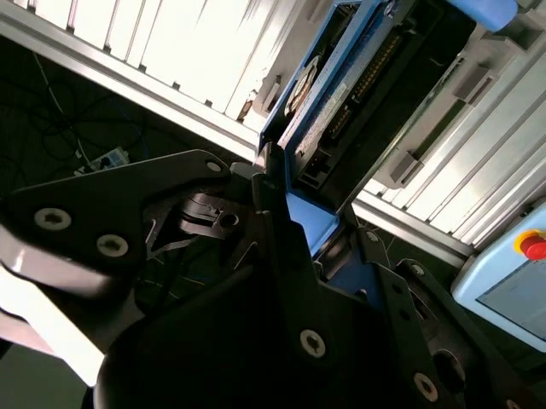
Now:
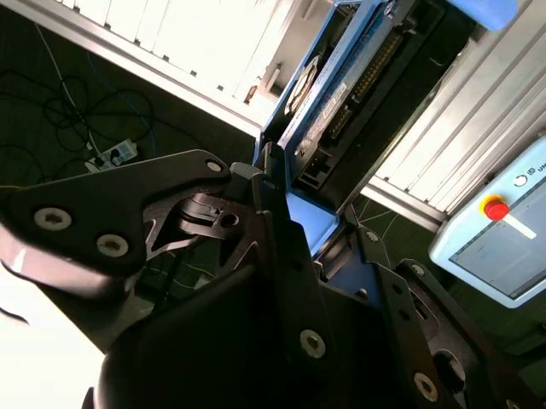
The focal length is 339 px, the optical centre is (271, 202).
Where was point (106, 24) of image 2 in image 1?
[69, 27]
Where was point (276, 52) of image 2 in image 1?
[275, 62]
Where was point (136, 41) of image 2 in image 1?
[106, 48]
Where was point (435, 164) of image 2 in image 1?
[462, 192]
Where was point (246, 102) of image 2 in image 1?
[240, 120]
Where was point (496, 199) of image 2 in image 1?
[536, 235]
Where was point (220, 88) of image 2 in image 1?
[208, 103]
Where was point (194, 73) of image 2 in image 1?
[176, 86]
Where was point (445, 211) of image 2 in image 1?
[472, 244]
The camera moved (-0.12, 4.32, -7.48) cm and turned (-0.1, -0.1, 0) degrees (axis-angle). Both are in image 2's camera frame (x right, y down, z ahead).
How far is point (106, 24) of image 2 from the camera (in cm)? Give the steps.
Match in image 1: (69, 27)
Lens distortion: small
Without the rotation = (69, 27) rotated by (0.1, 0.1, 0) degrees = (70, 26)
Shift in x = 70 − 106 = -36 px
Pixels from centre = 70 − 271 = -201 px
Depth = (focal length × move right − pixels from centre × move ahead) / shift = (339 × (-0.12) − (-201) × (-7.48)) / (-36) = (-40.68 − 1503.48) / (-36) = -1544.16 / (-36) = 42.9 cm
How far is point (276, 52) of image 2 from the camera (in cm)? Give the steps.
Match in image 1: (275, 62)
Lens distortion: small
Without the rotation = (275, 62) rotated by (0.1, 0.1, 0) degrees = (276, 61)
Shift in y = 61 − 52 = 9 px, too small to triangulate
Estimated depth ≈ 42.7 cm
